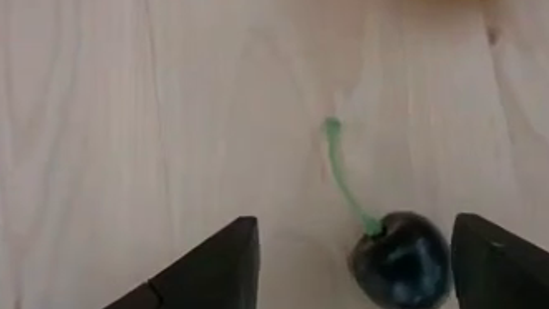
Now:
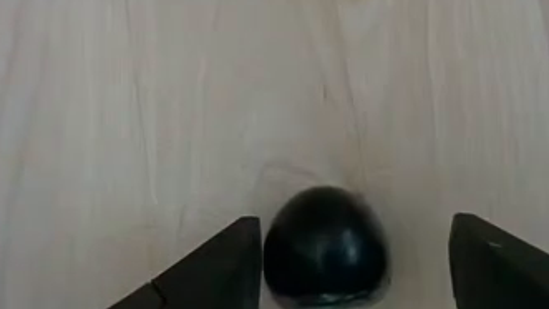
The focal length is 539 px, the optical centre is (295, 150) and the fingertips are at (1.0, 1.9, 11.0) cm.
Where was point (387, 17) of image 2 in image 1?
[374, 103]
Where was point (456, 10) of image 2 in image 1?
[431, 102]
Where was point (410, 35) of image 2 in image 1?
[393, 120]
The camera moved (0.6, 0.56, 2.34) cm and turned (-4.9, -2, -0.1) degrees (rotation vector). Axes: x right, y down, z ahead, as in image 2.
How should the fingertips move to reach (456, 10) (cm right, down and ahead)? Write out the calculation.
Match in image 1: (431, 102)
Lens distortion: small
Corrected for the turn = (431, 102) rotated by (4.9, 2, 0.1) degrees = (453, 55)
Disparity in y = 55 - 10 = 45 px
Pixels from centre = 55 - 150 = -95 px
Depth = (focal length · move down - pixels from centre · move ahead) / disparity = (539 · 0.56 - (-95) · 2.34) / 45 = (301.84 - (-222.3)) / 45 = 524.14 / 45 = 11.6 cm
Right of the camera = (x - centre x) · depth / focal length = (456 - 295) · 11.6 / 539 = 3.5 cm
Down from the camera = (y - centre y) · depth / focal length = (10 - 150) · 11.6 / 539 = -3.0 cm
From the fingertips = (right, down, depth) - fingertips = (3.5, -3.0, 11.6) - (1.0, 1.9, 11.0) = (2.5, -4.9, 0.6) cm
Is that point where the fingertips would close? no
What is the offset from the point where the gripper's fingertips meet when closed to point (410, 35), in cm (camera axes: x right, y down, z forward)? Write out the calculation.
Match in image 1: (393, 120)
Lens distortion: small
Corrected for the turn = (393, 120) rotated by (4.9, 2, 0.1) degrees = (414, 73)
Disparity in y = 73 - 35 = 38 px
Pixels from centre = 73 - 150 = -77 px
Depth = (focal length · move down - pixels from centre · move ahead) / disparity = (539 · 0.56 - (-77) · 2.34) / 38 = (301.84 - (-180.18)) / 38 = 482.02 / 38 = 12.7 cm
Right of the camera = (x - centre x) · depth / focal length = (410 - 295) · 12.7 / 539 = 2.7 cm
Down from the camera = (y - centre y) · depth / focal length = (35 - 150) · 12.7 / 539 = -2.7 cm
From the fingertips = (right, down, depth) - fingertips = (2.7, -2.7, 12.7) - (1.0, 1.9, 11.0) = (1.7, -4.6, 1.7) cm
Is that point where the fingertips would close? no
